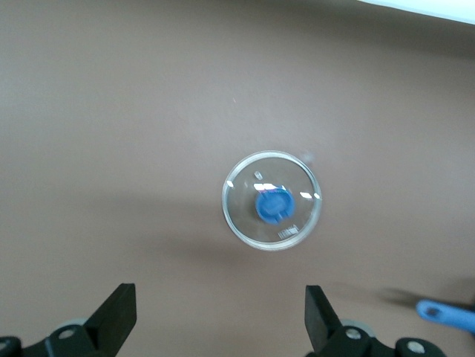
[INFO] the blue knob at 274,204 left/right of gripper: right
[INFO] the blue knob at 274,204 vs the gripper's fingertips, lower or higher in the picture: higher
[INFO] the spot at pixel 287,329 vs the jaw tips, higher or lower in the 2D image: lower
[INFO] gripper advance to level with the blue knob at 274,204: 0.295 meters
